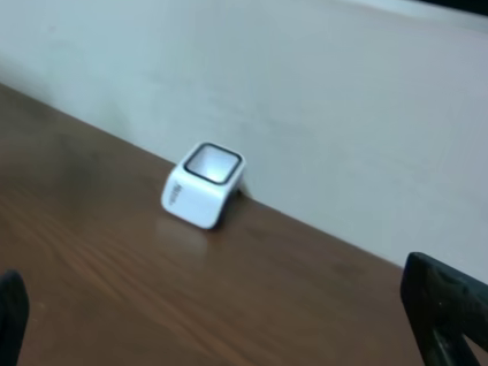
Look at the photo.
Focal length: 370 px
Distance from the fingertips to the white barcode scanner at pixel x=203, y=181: 42.6 centimetres.
